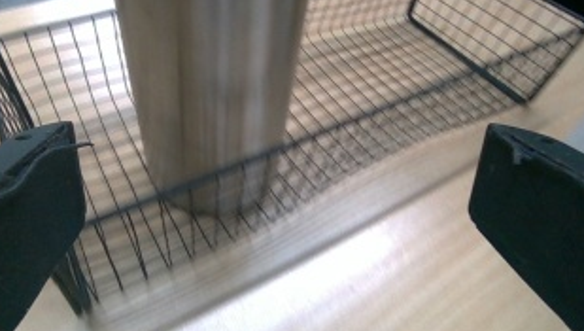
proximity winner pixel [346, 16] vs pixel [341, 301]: Pixel [341, 301].
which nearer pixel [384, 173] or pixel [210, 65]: Pixel [210, 65].
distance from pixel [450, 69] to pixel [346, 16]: 11.4 cm.
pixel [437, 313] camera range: 23.6 cm.
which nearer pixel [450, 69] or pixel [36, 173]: Pixel [36, 173].
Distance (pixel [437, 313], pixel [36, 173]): 22.1 cm.
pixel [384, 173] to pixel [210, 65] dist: 16.7 cm.
